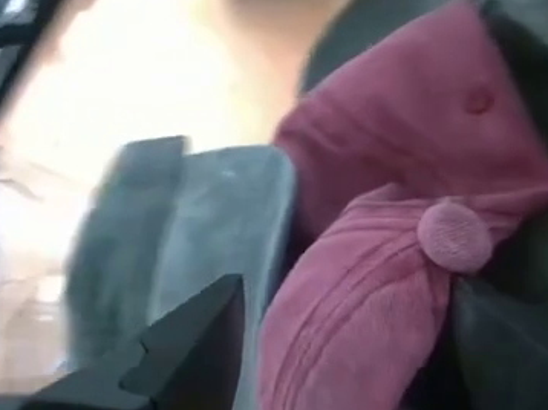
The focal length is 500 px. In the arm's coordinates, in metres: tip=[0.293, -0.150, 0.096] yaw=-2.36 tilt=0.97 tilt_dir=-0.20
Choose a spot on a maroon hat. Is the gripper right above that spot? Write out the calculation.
Maroon hat: pixel (375, 257)
Spot straight below the gripper: (346, 309)
Offset right in the picture ≈ 0.005 m
Offset up in the picture ≈ 0.012 m
Picture right, in the arm's axes = (cos(yaw), sin(yaw)) = (cos(-2.36), sin(-2.36)) = (-0.710, -0.704)
Picture up, in the arm's axes = (-sin(yaw), cos(yaw)) = (0.704, -0.710)
Move = offset right · picture right + offset up · picture up = 0.005 · (-0.710, -0.704) + 0.012 · (0.704, -0.710) = (0.005, -0.012) m
Target = tip + move = (0.293, -0.150) + (0.005, -0.012) = (0.298, -0.162) m
Length of the move = √(0.005² + (-0.012)²) = 0.013 m
Lined up (within 0.02 m)? 0.013 < 0.02, so yes
